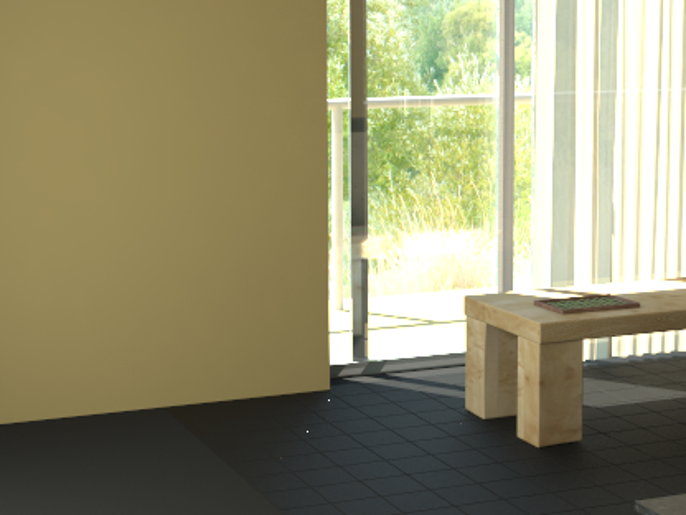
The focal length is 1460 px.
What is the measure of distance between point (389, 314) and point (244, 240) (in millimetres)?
752

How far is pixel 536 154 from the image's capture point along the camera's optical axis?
557 centimetres

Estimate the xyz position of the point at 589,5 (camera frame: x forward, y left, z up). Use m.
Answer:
(5.57, -0.94, 0.96)

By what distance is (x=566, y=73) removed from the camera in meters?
5.57

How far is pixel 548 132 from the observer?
557 cm

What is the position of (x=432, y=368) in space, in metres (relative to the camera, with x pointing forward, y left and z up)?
(5.74, -0.35, -0.43)

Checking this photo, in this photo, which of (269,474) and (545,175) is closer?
(269,474)

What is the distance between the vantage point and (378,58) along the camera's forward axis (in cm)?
549

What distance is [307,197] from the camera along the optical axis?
208 inches

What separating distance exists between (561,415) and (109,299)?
1578 mm

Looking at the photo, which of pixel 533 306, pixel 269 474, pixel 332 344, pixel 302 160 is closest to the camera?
pixel 269 474

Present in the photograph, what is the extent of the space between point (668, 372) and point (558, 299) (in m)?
0.95

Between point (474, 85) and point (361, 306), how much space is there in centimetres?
96

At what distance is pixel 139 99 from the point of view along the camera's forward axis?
4.98 m

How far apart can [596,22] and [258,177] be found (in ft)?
4.80

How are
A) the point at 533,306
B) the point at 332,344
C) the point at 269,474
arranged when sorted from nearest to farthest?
1. the point at 269,474
2. the point at 533,306
3. the point at 332,344

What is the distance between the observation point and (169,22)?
4981mm

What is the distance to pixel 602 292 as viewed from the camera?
5119mm

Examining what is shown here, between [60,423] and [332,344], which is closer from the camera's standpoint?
[60,423]

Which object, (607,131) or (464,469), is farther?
(607,131)

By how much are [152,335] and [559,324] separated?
1.43 metres

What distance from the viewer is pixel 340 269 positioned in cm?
555

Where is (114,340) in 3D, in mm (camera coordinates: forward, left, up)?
(5071, 794, -288)
